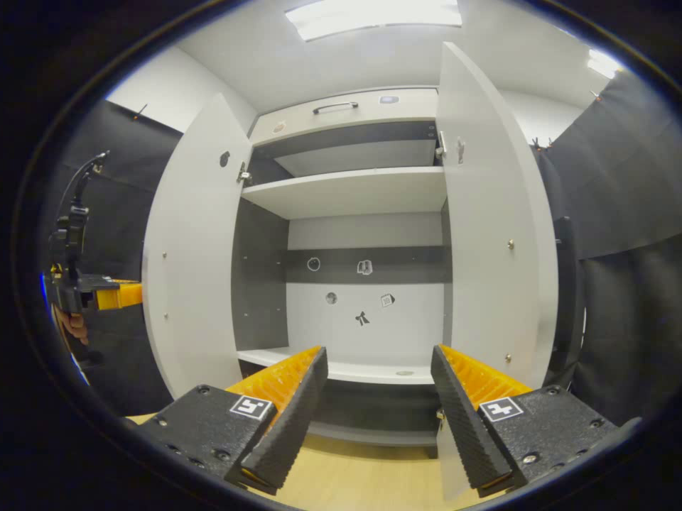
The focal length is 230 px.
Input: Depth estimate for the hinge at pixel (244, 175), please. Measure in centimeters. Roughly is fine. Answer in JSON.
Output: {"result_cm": 57}
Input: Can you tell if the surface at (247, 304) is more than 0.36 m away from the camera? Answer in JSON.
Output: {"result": true}
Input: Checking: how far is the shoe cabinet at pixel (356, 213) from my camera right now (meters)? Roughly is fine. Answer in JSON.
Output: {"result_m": 0.72}
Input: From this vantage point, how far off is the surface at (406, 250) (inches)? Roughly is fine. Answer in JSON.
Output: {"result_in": 27}
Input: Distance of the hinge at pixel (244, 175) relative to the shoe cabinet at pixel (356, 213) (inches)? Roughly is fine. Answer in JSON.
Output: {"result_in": 15}
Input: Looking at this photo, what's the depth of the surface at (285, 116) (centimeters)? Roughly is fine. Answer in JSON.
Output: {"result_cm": 56}
